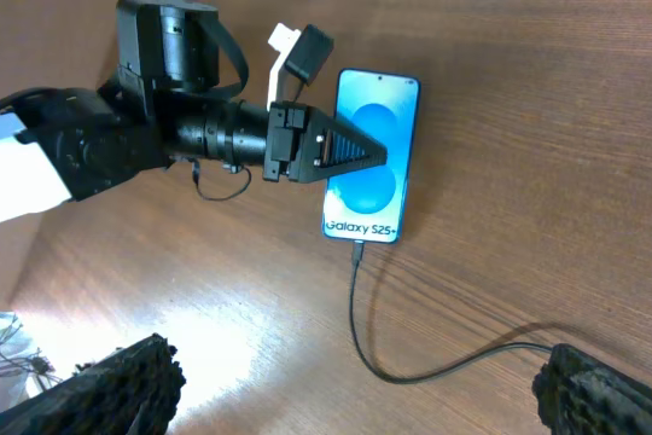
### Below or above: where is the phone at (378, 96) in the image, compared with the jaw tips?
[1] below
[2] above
[2] above

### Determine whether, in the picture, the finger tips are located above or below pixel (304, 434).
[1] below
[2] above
[2] above

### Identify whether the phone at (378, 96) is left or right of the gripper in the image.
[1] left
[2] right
[2] right

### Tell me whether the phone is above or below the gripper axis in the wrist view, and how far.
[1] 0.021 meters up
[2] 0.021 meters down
[1] 0.021 meters up

